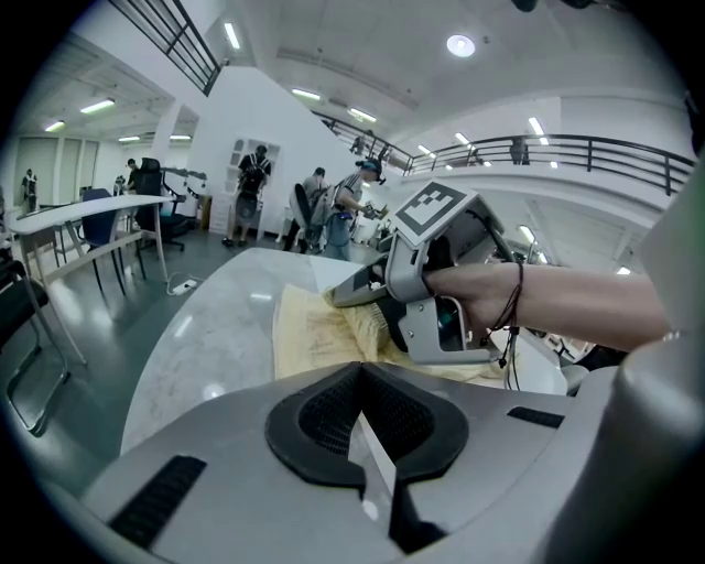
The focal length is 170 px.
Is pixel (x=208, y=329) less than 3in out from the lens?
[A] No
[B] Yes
A
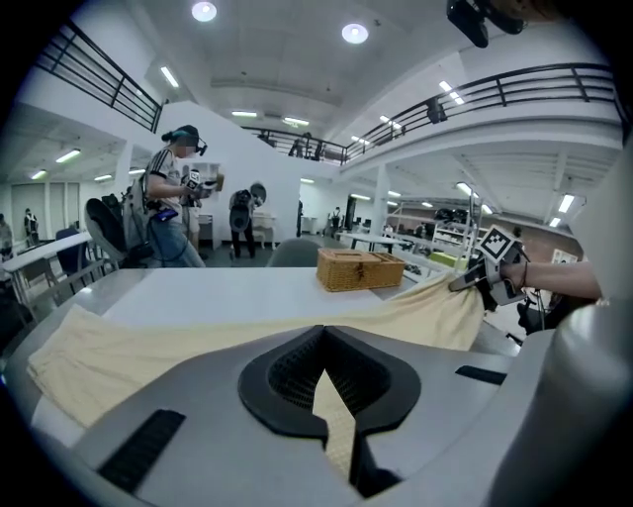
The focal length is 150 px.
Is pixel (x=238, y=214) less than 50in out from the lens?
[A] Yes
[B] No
B
